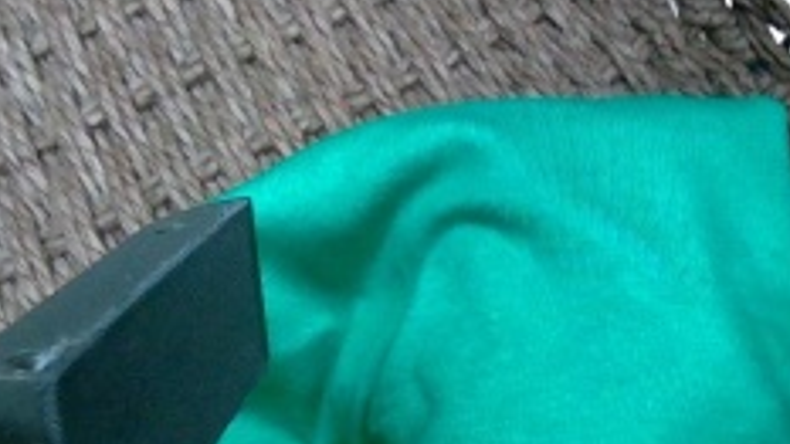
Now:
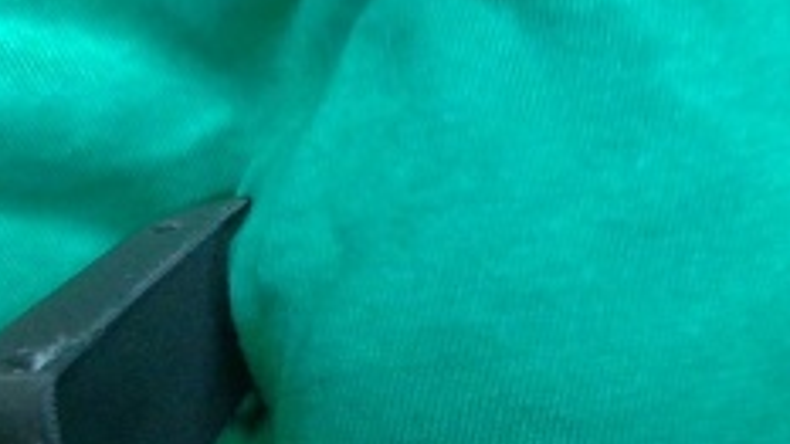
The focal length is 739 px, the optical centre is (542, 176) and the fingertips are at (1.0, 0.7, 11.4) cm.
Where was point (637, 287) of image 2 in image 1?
[616, 416]
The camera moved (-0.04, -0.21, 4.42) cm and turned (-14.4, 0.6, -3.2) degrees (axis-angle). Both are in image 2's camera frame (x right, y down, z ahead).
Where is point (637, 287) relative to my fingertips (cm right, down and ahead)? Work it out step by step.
Match in image 1: (616, 416)
Lens distortion: small
Corrected for the turn = (616, 416) rotated by (14.4, -0.6, 3.2) degrees = (597, 226)
Disparity in y = 226 - 287 = -61 px
Pixels from centre = 226 - 176 = 50 px
Depth = (focal length * move down - pixels from centre * move ahead) / disparity = (739 * (-0.21) - 50 * 4.42) / (-61) = (-155.19 - 221) / (-61) = -376.19 / (-61) = 6.2 cm
Right of the camera = (x - centre x) * depth / focal length = (637 - 542) * 6.2 / 739 = 0.8 cm
Down from the camera = (y - centre y) * depth / focal length = (287 - 176) * 6.2 / 739 = 0.9 cm
From the fingertips = (right, down, depth) - fingertips = (0.8, 0.9, 6.2) - (1.0, 0.7, 11.4) = (-0.2, 0.2, -5.2) cm
Between the fingers? no
